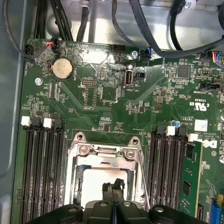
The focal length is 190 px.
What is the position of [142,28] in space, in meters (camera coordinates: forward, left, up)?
(0.143, -0.023, 0.064)

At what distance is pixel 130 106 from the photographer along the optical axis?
19.1 centimetres

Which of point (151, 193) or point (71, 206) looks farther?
point (151, 193)

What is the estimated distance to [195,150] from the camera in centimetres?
16.9

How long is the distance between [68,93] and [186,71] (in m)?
0.12

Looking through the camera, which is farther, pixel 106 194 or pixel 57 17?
pixel 57 17

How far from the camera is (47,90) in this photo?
0.18 m

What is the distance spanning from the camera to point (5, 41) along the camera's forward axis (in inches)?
5.92

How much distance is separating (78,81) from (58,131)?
2.12 inches

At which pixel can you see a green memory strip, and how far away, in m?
[191,173], 0.171 m

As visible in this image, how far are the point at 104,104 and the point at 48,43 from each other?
78 mm

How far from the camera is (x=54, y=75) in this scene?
0.601 feet

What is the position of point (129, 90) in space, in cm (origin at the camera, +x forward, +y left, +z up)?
(19.1, -1.8, 2.2)

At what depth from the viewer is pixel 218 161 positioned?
7.72 inches

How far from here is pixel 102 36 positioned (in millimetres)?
205

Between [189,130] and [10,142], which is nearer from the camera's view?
[10,142]

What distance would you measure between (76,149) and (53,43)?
103mm

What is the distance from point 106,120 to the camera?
0.620 feet
